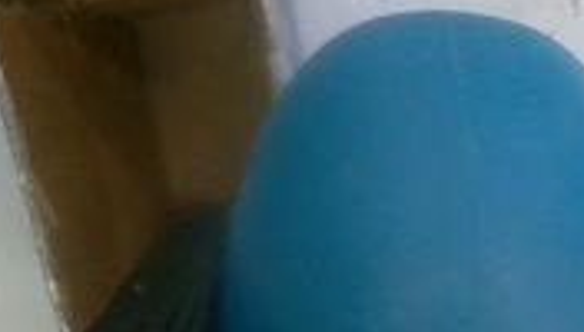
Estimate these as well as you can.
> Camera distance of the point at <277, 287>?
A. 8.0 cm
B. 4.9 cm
A
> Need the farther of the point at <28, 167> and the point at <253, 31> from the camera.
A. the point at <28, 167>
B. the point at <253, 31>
B
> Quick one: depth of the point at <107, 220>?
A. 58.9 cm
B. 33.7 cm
B
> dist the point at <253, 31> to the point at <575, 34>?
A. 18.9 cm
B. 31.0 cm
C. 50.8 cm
A
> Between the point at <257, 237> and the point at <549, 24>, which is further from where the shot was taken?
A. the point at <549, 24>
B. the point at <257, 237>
A
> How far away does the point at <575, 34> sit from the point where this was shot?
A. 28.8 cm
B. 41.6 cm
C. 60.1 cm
B
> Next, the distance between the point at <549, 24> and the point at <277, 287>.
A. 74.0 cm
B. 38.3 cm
B
